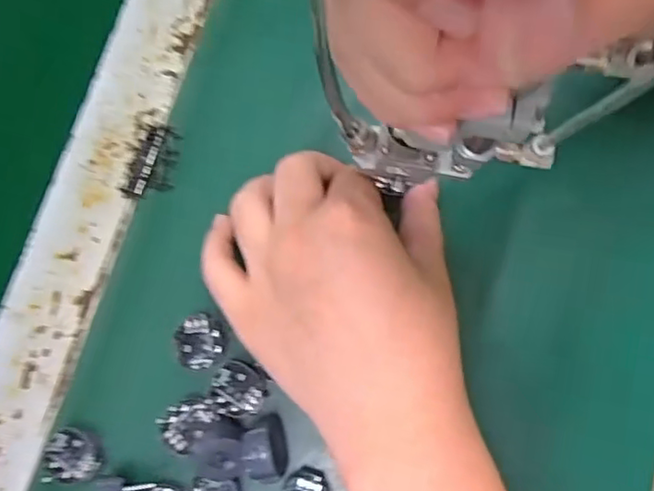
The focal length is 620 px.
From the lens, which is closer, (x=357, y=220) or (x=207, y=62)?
(x=357, y=220)

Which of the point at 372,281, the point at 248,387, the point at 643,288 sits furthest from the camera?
the point at 643,288

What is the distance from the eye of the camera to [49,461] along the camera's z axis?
0.305 meters

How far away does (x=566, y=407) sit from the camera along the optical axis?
0.335 meters

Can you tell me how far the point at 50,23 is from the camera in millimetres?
526

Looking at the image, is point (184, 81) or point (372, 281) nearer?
point (372, 281)

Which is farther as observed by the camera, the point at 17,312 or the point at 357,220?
the point at 17,312

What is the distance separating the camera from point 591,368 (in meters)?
0.340

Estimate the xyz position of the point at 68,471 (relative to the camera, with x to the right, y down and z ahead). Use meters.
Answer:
(-0.127, 0.111, 0.304)

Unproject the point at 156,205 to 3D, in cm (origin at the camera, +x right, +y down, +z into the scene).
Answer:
(-9.5, -2.2, 34.2)

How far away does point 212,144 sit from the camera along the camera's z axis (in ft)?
1.157

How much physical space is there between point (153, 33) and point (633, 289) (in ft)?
1.013

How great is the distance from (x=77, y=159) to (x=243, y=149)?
9.3cm

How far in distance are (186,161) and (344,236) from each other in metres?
0.141

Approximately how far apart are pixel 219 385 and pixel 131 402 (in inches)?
2.03

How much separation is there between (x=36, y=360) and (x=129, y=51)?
0.593 feet

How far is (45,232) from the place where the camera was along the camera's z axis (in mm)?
340

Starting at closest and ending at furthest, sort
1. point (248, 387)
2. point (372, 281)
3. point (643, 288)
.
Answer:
point (372, 281) → point (248, 387) → point (643, 288)

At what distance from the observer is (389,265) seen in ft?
0.807

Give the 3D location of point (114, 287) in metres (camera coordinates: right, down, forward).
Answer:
(-0.115, 0.023, 0.335)

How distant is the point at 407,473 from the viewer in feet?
0.745

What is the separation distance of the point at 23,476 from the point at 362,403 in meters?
0.193

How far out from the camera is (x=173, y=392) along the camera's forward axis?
1.082 feet
